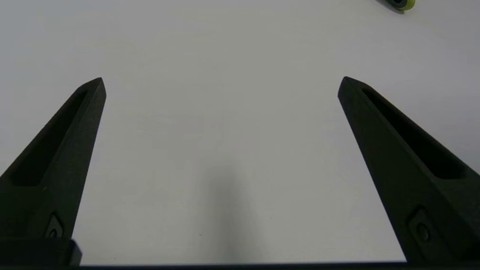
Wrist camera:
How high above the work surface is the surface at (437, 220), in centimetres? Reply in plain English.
Its height is 10.8 cm.
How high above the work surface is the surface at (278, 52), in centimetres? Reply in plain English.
It's 0.0 cm up.
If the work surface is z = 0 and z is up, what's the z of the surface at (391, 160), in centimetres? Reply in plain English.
It's 10.5 cm up.
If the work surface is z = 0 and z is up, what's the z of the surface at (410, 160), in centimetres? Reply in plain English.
Its height is 11.1 cm.
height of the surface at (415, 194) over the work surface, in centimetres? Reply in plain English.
Its height is 10.7 cm.
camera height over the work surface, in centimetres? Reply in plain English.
The camera is at 17.8 cm.
